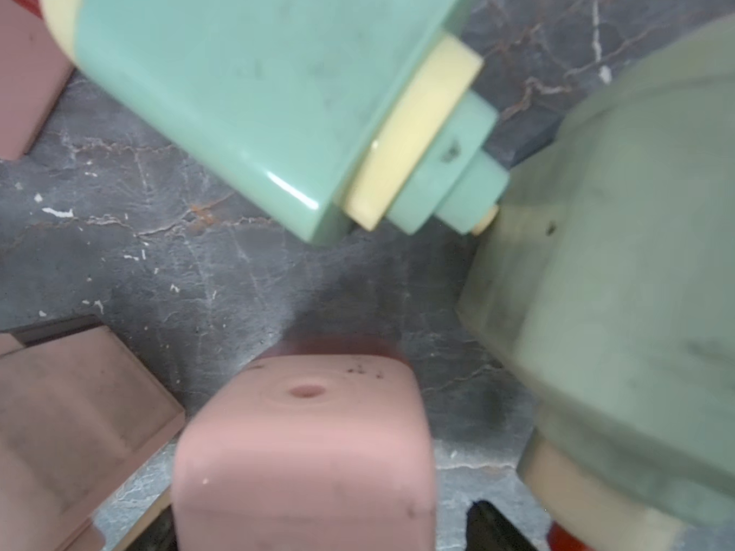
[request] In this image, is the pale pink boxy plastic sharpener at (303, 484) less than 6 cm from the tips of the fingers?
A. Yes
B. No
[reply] A
